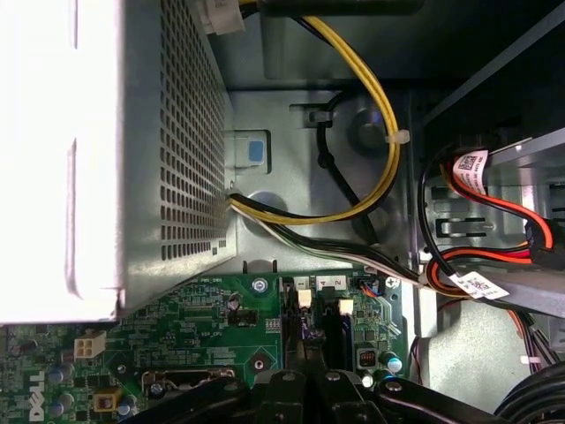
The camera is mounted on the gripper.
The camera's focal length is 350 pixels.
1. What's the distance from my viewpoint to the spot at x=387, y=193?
5.9 inches
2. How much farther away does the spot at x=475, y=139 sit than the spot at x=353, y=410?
2.0 inches
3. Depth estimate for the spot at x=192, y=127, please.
4.1 inches
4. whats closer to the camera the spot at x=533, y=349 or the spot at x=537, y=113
the spot at x=537, y=113
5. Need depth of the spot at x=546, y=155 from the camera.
4.8 inches
